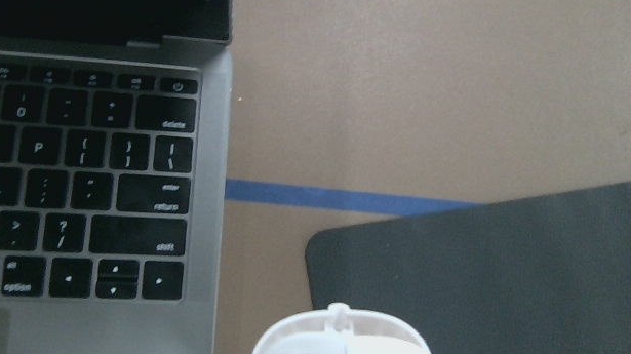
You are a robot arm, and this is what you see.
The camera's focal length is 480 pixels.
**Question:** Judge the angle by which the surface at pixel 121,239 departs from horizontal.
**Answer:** 1°

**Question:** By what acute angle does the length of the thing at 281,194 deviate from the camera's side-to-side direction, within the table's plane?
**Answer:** 4°

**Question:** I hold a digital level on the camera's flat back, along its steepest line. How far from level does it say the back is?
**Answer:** 14°

